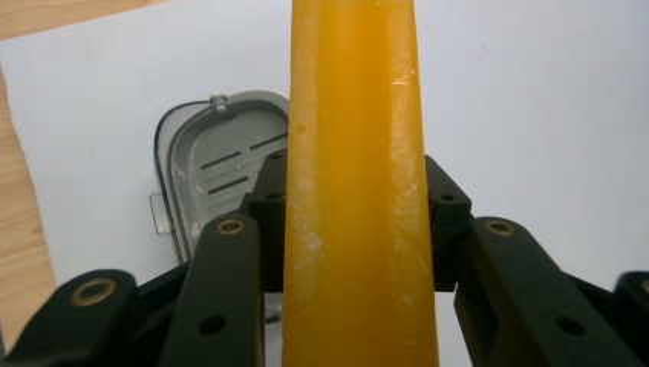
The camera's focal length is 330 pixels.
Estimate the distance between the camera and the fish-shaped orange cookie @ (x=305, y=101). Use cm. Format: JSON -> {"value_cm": null}
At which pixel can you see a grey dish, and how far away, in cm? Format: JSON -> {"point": [213, 164], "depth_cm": 19.6}
